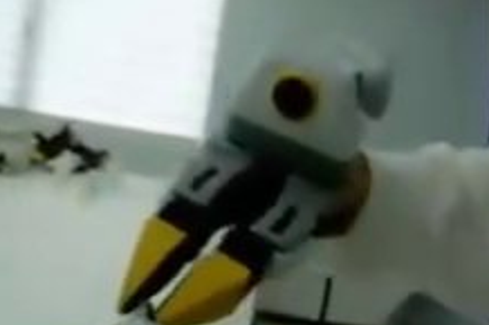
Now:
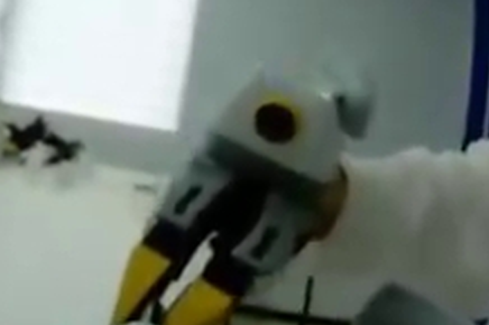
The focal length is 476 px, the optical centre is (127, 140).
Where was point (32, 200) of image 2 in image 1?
[58, 209]
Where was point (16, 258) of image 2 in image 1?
[43, 267]
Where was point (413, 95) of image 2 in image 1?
[439, 100]
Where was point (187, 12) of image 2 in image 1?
[212, 19]
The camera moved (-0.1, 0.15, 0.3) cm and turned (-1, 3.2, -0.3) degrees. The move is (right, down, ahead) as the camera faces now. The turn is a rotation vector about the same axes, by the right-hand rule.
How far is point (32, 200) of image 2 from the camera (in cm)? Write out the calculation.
In image 1: (58, 209)
Lens distortion: small
Without the rotation = (58, 209) rotated by (1, -3.2, 0.3) degrees = (30, 201)
Parallax in x = 30 − 32 = -2 px, too small to triangulate
Depth ≈ 130.1 cm
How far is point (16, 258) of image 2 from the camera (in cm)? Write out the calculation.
In image 1: (43, 267)
Lens distortion: too large to triangulate
Depth ≈ 82.5 cm
